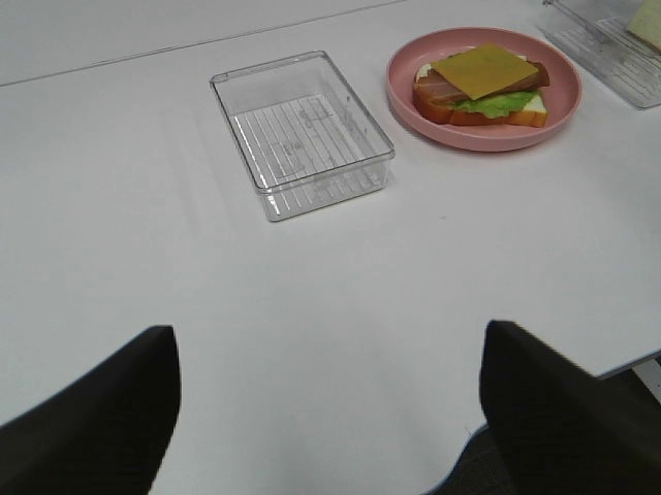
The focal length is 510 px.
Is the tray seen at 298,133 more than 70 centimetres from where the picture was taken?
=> No
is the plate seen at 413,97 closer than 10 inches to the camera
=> No
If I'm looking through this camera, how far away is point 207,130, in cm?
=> 56.6 centimetres
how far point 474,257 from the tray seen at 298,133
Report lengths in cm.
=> 23.5 centimetres
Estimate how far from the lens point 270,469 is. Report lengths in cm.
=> 33.4 centimetres
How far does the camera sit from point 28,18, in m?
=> 0.741 metres
